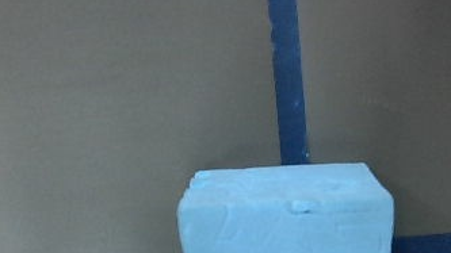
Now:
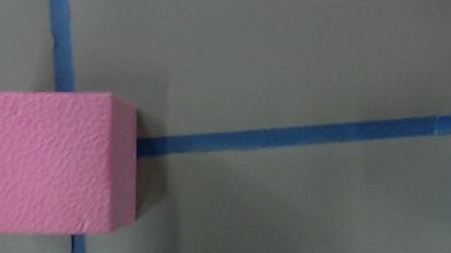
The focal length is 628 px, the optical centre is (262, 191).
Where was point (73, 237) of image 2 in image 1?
out of view
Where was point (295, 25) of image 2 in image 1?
out of view
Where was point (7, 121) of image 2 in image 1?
out of view
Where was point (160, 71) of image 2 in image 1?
out of view
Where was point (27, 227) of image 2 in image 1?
out of view
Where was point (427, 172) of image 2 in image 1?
out of view
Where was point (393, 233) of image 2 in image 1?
out of view
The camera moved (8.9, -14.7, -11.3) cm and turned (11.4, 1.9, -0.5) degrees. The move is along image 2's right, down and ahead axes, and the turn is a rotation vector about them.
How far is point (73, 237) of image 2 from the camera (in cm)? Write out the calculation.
In image 1: out of view, so can't triangulate
Depth by eye ≈ 33.2 cm
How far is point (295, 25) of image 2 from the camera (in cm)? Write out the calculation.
In image 1: out of view, so can't triangulate
Depth by eye ≈ 33.2 cm
